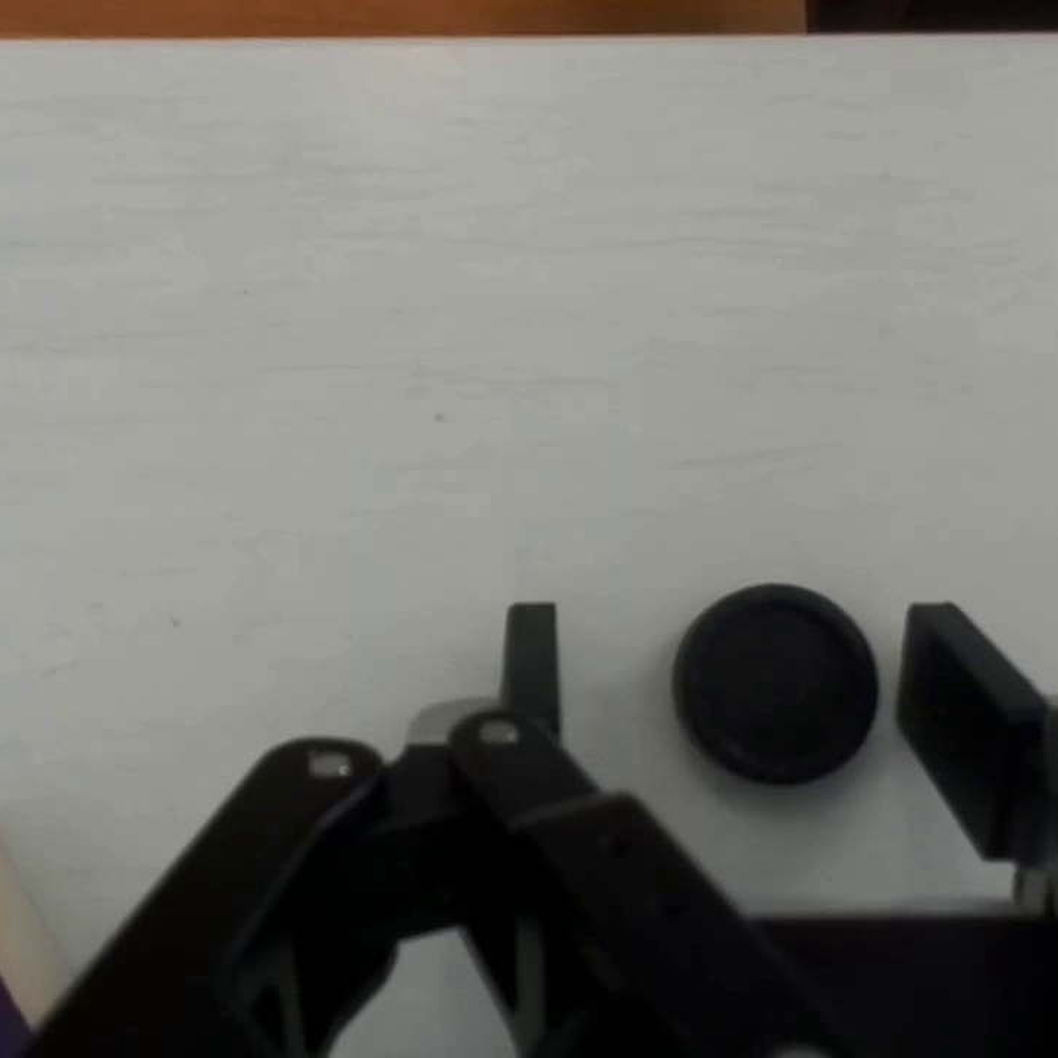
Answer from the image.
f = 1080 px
open gripper how much for the dark blue circle?
[A] 3.2 cm
[B] 2.0 cm
Answer: A
Could you estimate how far the dark blue circle is from the camera?
[A] 7.6 cm
[B] 16.7 cm
[C] 36.5 cm
Answer: B
